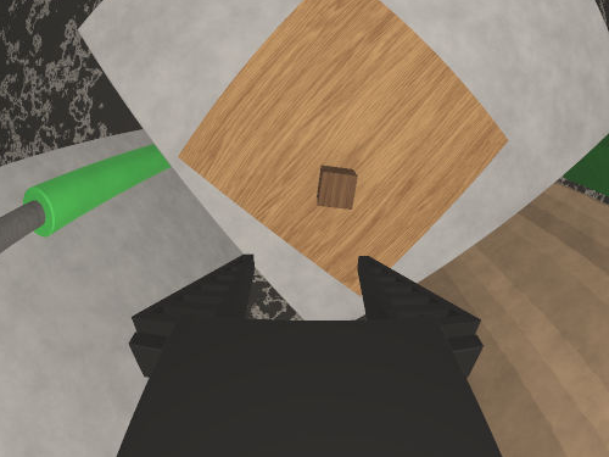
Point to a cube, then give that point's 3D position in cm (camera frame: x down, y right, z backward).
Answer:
[336,187], at (-4.7, 3.7, -34.5)

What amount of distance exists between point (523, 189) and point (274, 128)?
375 millimetres

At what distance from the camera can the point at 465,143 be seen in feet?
1.18

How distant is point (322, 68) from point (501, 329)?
64.1cm

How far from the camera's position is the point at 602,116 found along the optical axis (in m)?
0.33

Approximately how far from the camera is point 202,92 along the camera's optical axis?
34.4cm

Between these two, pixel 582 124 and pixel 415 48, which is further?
pixel 582 124

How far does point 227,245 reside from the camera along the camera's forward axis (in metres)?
1.14

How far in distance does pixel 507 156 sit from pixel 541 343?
40.5 cm

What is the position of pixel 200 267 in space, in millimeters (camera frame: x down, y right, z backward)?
(121, -321, -910)

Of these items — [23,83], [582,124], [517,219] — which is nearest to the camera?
[582,124]

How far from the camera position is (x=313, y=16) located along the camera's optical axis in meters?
0.31

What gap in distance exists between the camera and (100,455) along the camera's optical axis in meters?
0.32

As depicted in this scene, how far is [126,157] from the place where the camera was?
0.64 m

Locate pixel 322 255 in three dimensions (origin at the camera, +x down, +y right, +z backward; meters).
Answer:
(0.037, 0.024, -0.424)

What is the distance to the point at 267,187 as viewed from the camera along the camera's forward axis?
1.273 feet

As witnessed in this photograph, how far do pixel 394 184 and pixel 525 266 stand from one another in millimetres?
544

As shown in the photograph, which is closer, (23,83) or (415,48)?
(415,48)
